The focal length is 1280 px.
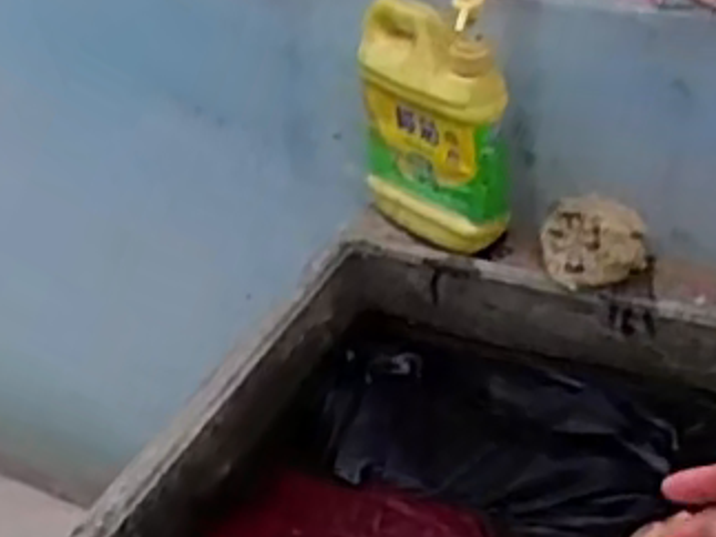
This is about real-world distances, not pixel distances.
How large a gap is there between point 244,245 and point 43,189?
28.5 cm

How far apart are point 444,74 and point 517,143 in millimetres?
95

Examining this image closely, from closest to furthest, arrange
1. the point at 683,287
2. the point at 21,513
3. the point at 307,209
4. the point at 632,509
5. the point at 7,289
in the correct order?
1. the point at 632,509
2. the point at 683,287
3. the point at 307,209
4. the point at 7,289
5. the point at 21,513

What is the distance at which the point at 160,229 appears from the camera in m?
1.60

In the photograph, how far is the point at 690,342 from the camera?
1.08m

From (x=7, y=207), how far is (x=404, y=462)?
0.83 m

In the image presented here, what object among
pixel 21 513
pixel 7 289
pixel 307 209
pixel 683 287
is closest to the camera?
pixel 683 287

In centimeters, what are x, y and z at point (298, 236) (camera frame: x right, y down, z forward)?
(-7.2, -3.9, 153.1)

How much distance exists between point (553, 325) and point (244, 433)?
0.962 ft

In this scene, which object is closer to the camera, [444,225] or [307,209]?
[444,225]

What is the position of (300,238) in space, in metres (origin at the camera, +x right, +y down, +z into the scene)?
(-0.069, -0.036, 1.536)

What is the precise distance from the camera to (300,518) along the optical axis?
1.04 metres

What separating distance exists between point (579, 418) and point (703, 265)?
6.82 inches

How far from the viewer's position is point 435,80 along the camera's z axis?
110.5 centimetres

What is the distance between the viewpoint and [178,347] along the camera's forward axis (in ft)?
5.80

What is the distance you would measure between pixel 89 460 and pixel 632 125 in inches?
48.06

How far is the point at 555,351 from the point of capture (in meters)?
1.15

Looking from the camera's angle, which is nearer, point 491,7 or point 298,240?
point 491,7

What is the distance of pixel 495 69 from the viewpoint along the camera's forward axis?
107.8cm

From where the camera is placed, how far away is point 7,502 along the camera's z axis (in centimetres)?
202.3

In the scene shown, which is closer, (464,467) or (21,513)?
(464,467)

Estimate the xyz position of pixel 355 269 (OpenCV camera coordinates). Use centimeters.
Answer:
(-0.2, 0.1, 124.6)

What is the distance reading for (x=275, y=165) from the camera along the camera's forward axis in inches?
56.40
